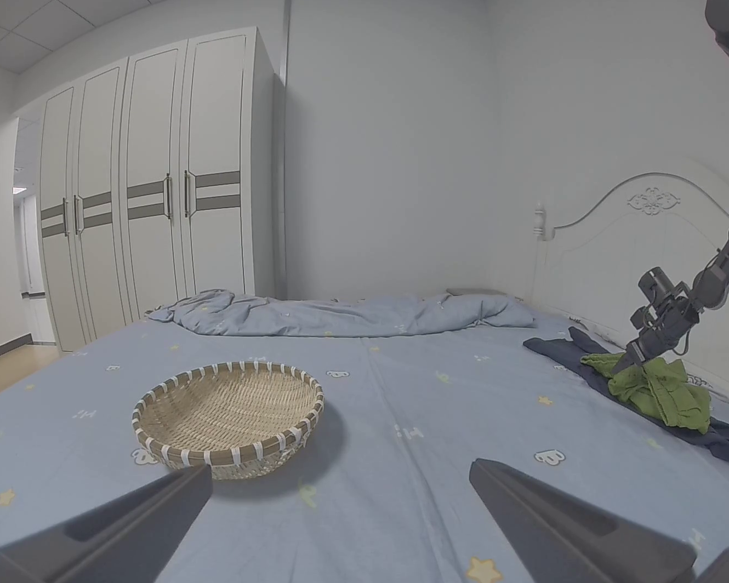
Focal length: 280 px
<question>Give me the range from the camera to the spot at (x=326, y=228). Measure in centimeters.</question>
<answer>The depth is 187.1 centimeters.</answer>
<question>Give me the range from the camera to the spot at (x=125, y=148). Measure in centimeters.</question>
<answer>The depth is 117.2 centimeters.</answer>
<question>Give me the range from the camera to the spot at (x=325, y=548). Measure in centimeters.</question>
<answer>The depth is 21.1 centimeters.</answer>
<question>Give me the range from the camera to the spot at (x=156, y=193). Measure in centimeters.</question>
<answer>The depth is 124.3 centimeters.</answer>
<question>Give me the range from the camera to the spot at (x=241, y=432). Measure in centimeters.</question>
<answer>The depth is 37.6 centimeters.</answer>
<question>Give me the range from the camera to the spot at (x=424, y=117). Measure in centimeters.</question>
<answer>The depth is 180.4 centimeters.</answer>
